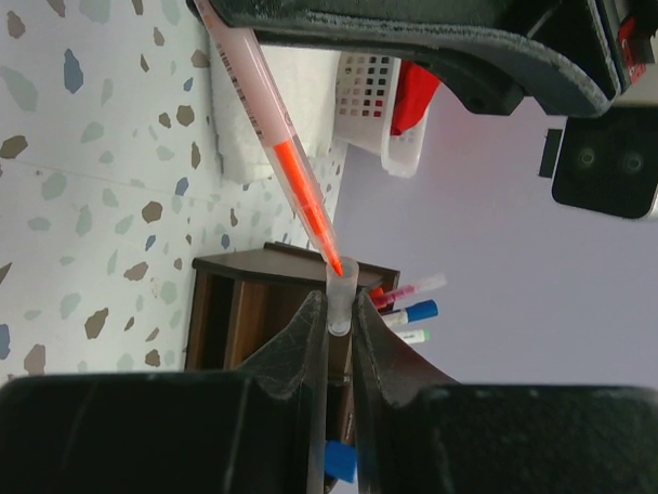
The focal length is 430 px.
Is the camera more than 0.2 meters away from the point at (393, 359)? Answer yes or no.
no
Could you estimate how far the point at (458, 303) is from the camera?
0.634 meters
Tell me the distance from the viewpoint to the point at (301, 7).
0.098 meters
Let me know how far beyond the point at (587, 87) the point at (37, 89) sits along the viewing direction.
0.075 meters
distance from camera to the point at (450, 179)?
0.642 meters
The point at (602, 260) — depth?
0.574 meters
